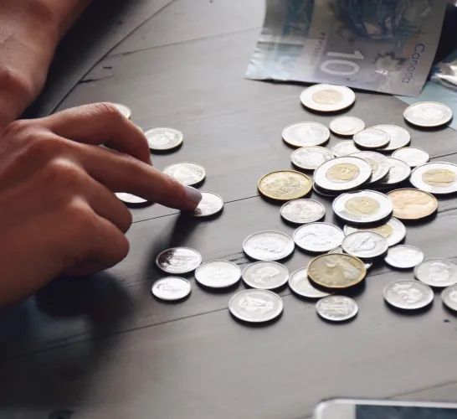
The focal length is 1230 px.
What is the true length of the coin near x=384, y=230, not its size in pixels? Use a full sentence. Judging from the image, the coin near x=384, y=230 is about 2.9 centimetres long.
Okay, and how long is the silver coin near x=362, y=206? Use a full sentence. Taking its longest dimension, the silver coin near x=362, y=206 measures about 2.9 centimetres.
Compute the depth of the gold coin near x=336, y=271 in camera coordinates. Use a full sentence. The photo places the gold coin near x=336, y=271 at a depth of 54.5 centimetres.
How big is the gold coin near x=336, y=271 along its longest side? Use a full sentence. From one end to the other, the gold coin near x=336, y=271 is roughly 2.6 centimetres.
